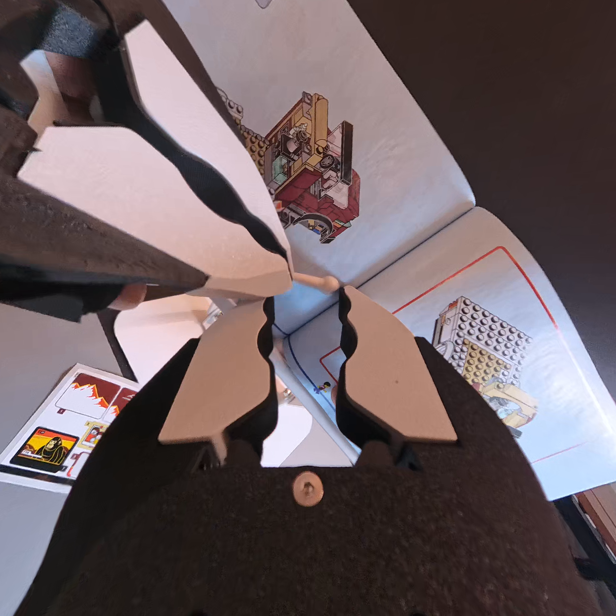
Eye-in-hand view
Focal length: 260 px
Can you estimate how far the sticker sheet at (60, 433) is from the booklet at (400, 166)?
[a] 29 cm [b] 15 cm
a
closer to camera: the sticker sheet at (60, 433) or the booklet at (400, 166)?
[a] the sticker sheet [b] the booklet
b
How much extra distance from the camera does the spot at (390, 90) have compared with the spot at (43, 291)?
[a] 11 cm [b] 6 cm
b
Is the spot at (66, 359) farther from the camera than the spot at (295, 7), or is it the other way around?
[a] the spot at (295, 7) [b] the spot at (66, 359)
b
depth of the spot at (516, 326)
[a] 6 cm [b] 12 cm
b
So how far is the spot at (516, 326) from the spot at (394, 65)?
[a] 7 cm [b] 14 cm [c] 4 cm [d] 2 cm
b
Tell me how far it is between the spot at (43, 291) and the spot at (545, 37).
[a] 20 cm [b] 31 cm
a
